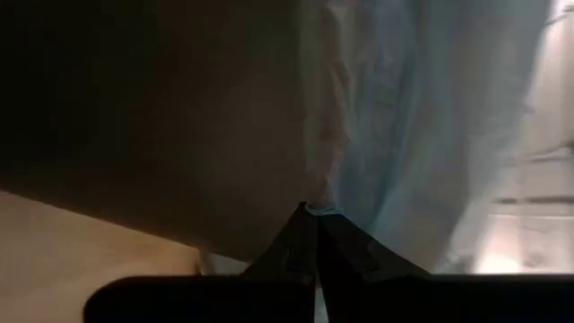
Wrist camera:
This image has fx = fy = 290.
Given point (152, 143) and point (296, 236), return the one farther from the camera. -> point (152, 143)
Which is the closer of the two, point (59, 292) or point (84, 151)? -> point (84, 151)
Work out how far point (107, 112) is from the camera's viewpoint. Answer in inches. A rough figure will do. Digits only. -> 6
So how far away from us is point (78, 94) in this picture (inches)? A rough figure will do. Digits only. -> 6
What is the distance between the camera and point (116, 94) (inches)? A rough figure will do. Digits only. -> 6
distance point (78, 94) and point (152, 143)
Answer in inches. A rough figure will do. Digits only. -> 2
